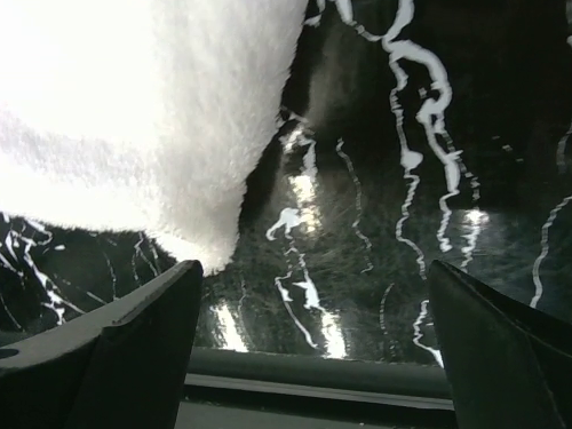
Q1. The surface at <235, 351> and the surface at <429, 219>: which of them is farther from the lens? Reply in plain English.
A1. Out of the surface at <235, 351> and the surface at <429, 219>, the one further from the camera is the surface at <235, 351>.

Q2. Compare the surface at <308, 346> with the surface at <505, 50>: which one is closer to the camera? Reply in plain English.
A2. Of the surface at <505, 50> and the surface at <308, 346>, the one nearer the lens is the surface at <505, 50>.

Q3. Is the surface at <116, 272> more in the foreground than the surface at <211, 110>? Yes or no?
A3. No.

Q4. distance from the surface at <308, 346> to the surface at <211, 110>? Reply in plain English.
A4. The surface at <211, 110> lies at a distance from the surface at <308, 346> of about 12.6 centimetres.

